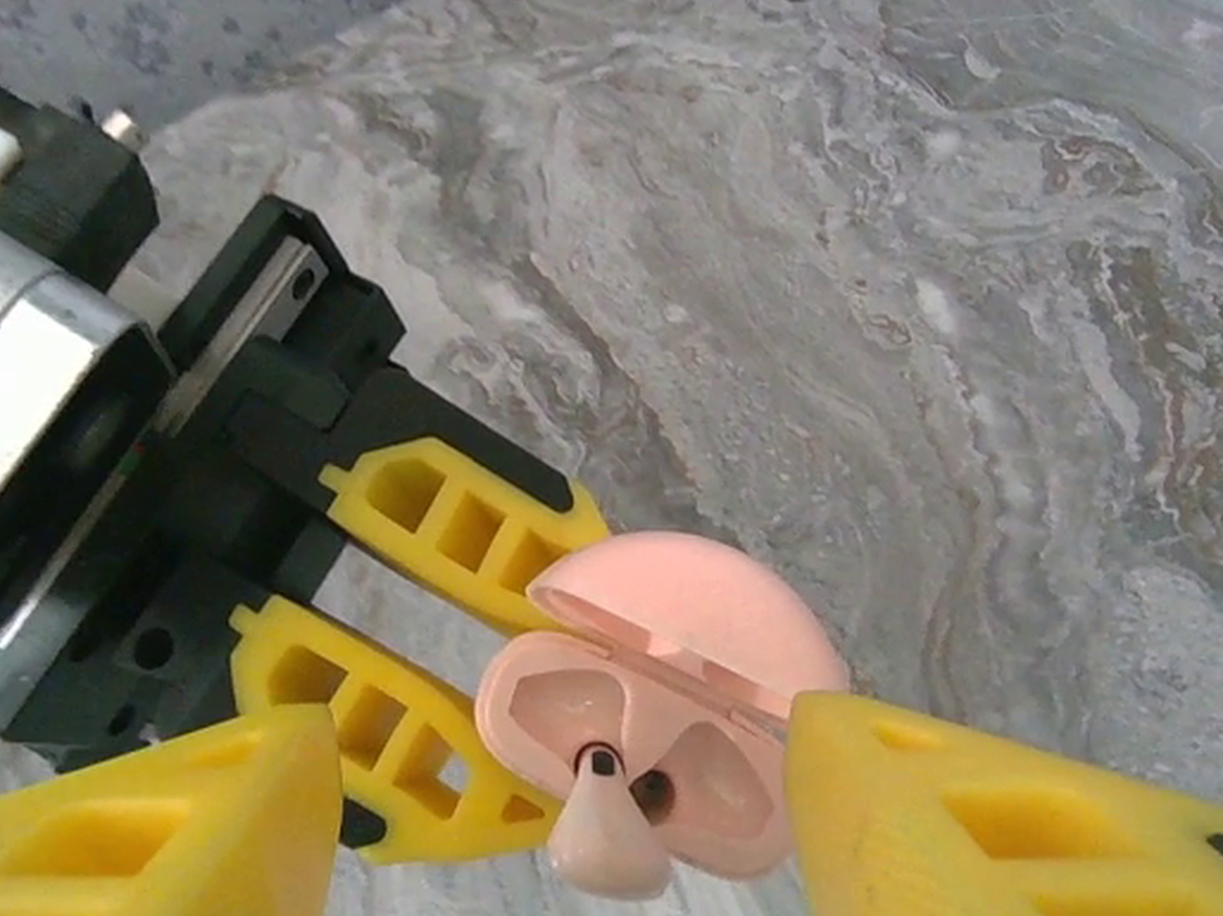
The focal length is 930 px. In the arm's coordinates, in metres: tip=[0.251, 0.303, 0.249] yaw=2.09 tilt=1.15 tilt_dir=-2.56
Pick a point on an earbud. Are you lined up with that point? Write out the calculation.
Earbud: pixel (610, 841)
Where the gripper would land if lowered straight down: (603, 829)
Offset right in the image ≈ 0.000 m
Offset up in the image ≈ -0.001 m
Image right, in the arm's axes = (cos(yaw), sin(yaw)) = (cos(2.09), sin(2.09)) = (-0.496, 0.868)
Image up, in the arm's axes = (-sin(yaw), cos(yaw)) = (-0.868, -0.496)
Move = offset right × image right + offset up × image up = 0.000 × (-0.496, 0.868) + (-0.001) × (-0.868, -0.496) = (0.001, 0.000) m
Goal = tip + move = (0.251, 0.303) + (0.001, 0.000) = (0.252, 0.303) m
Length of the move = √(0.001² + 0.000²) = 0.001 m
Lined up (within 0.02 m)? 0.001 < 0.02, so yes
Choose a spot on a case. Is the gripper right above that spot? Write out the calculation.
Case: pixel (705, 641)
Where the gripper would land if lowered straight down: (603, 829)
Offset right in the image ≈ 0.015 m
Offset up in the image ≈ 0.020 m
Image right, in the arm's axes = (cos(yaw), sin(yaw)) = (cos(2.09), sin(2.09)) = (-0.496, 0.868)
Image up, in the arm's axes = (-sin(yaw), cos(yaw)) = (-0.868, -0.496)
Move = offset right × image right + offset up × image up = 0.015 × (-0.496, 0.868) + 0.020 × (-0.868, -0.496) = (-0.025, 0.003) m
Goal = tip + move = (0.251, 0.303) + (-0.025, 0.003) = (0.226, 0.306) m
Length of the move = √((-0.025)² + 0.003²) = 0.025 m
Lined up (within 0.02 m)? 0.025 ≥ 0.02, so no
